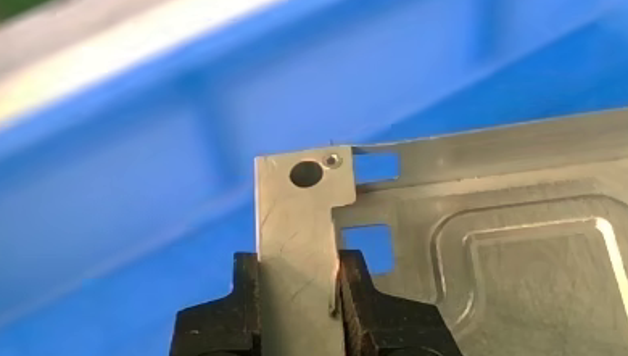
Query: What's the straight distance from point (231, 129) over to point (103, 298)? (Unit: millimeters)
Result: Approx. 85 millimeters.
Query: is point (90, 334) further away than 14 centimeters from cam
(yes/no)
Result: Yes.
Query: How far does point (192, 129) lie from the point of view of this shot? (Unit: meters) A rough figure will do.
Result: Approx. 0.27 meters.
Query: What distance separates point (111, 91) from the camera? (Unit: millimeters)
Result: Approx. 240 millimeters.
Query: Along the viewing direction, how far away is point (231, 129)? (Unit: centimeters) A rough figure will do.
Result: Approx. 28 centimeters.
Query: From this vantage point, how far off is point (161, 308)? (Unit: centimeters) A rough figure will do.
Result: Approx. 27 centimeters.
